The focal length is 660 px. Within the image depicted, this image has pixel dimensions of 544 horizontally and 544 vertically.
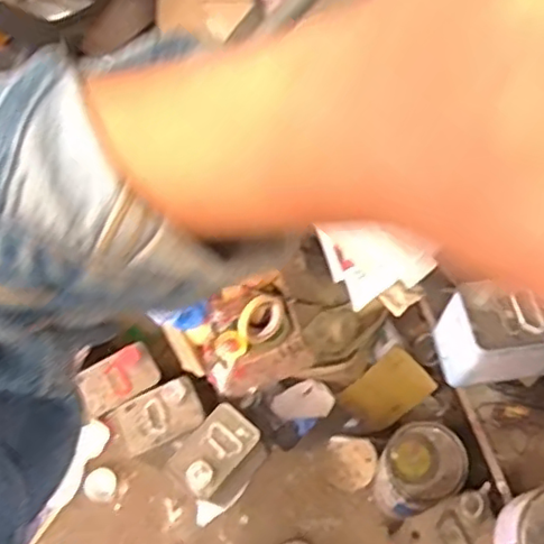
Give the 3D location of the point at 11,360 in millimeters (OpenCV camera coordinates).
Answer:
(-97, 33, 253)

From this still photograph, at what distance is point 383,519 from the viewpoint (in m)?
1.407

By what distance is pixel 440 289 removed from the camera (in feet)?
3.499

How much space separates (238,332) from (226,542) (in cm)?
49.8

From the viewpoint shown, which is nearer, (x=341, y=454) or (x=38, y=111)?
(x=38, y=111)

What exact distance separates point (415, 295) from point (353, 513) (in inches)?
23.32

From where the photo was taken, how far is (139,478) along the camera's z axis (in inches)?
57.67

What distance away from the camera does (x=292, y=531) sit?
57.13 inches

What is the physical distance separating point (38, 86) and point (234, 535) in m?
1.353

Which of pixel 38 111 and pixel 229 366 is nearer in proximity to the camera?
pixel 38 111

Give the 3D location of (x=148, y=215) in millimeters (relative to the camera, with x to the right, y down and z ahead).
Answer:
(-36, -17, 198)

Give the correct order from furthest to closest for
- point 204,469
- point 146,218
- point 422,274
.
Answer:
point 204,469 > point 422,274 > point 146,218

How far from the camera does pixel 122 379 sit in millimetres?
1391

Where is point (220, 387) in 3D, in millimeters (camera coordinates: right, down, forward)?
(-96, 216, 1246)

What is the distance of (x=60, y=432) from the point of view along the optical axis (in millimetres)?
295

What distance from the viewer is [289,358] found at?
1285mm

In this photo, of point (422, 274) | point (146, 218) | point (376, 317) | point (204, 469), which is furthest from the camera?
point (376, 317)

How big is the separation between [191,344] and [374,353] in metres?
0.449

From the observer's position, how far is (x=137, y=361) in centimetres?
139.3

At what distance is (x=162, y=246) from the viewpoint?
20.3 centimetres

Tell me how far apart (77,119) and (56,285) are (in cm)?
5.3

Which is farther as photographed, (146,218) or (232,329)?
(232,329)

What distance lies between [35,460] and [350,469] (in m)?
1.228
